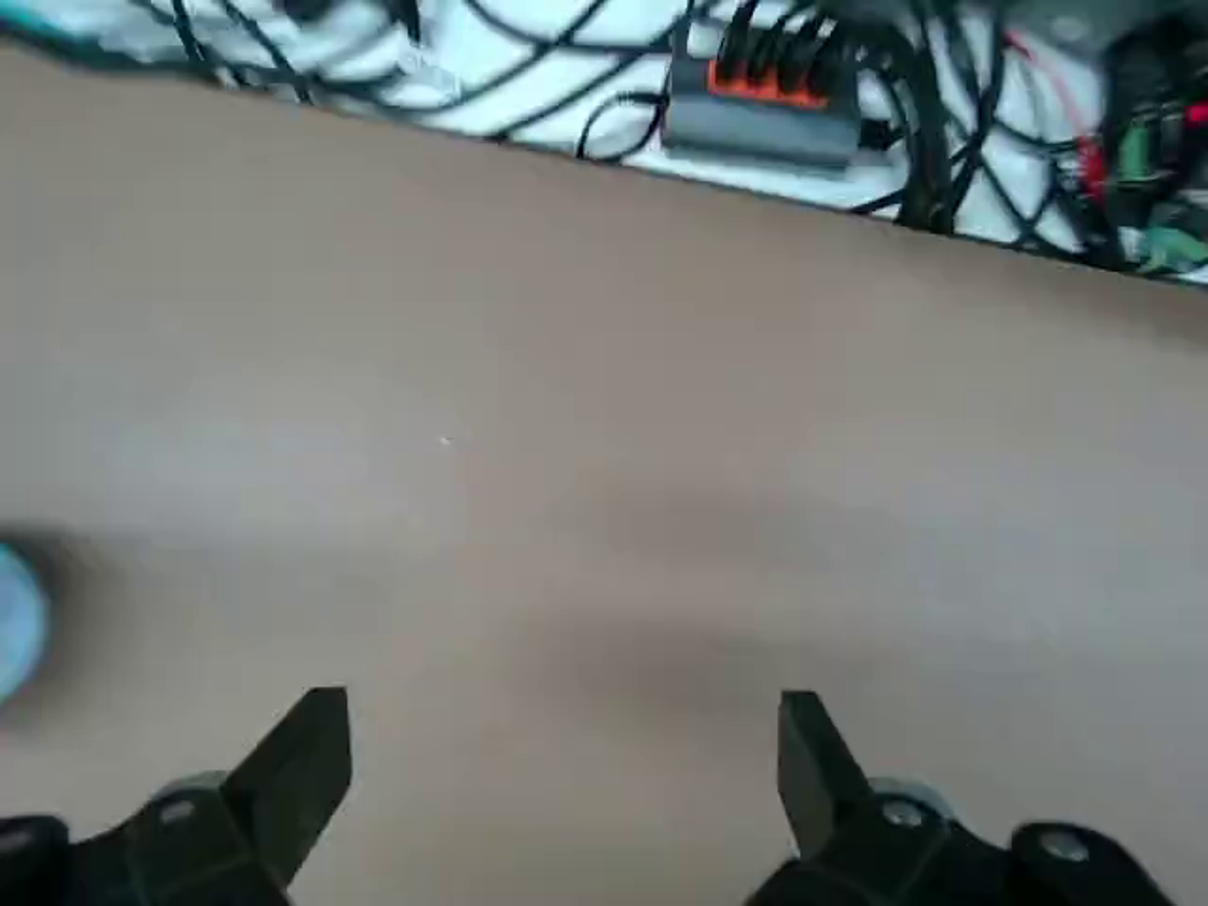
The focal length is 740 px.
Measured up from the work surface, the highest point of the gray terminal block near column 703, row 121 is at 16 millimetres.
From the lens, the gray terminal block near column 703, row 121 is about 355 millimetres away.
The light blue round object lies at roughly 311 millimetres from the camera.
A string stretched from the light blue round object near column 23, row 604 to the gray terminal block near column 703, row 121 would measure 376 millimetres.
